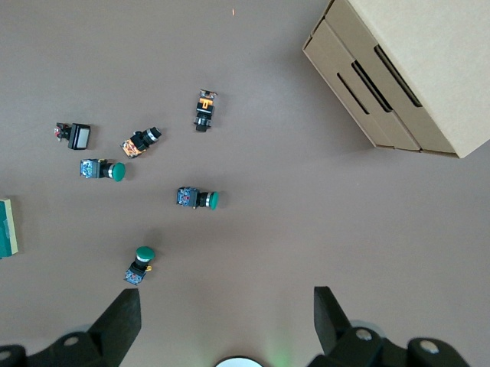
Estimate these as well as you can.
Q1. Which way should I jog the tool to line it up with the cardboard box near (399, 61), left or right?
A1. Right.

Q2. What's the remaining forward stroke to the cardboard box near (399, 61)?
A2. Roughly 0.180 metres.

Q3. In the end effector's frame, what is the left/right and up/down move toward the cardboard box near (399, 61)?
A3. 0.181 metres right; 0.176 metres up.

